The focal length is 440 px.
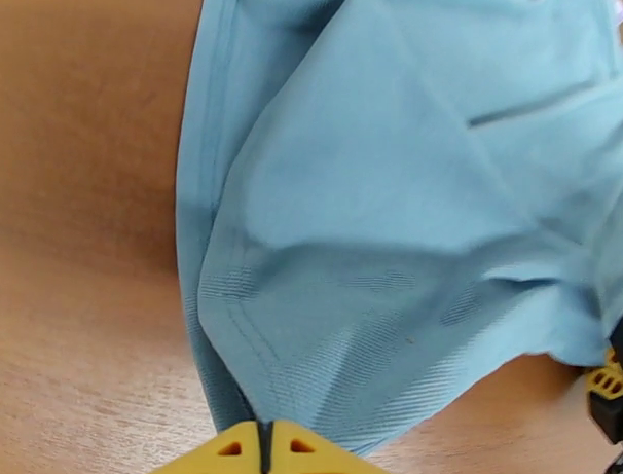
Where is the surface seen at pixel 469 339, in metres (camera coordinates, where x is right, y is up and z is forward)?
(0.071, -0.046, 0.179)

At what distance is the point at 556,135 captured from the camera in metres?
0.239

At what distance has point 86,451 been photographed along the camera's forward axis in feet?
0.541

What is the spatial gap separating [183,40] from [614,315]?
324 millimetres

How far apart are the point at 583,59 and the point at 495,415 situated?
258 millimetres

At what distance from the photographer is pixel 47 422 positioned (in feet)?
0.523

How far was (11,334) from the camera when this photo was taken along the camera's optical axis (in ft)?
0.510

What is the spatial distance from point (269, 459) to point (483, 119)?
21.3 cm

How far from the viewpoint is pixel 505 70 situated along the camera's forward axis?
230 millimetres

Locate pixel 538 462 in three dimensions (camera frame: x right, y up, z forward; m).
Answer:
(0.175, -0.169, 0.255)

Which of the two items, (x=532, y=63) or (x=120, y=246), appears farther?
(x=532, y=63)

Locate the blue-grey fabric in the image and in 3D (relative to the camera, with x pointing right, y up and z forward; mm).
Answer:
(415, 165), at (50, 34, 199)

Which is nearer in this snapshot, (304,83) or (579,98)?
(304,83)

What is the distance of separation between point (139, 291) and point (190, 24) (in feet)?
0.412

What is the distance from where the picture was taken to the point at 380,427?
0.156 m

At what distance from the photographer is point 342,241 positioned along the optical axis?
0.191 metres

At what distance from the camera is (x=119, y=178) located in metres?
0.172
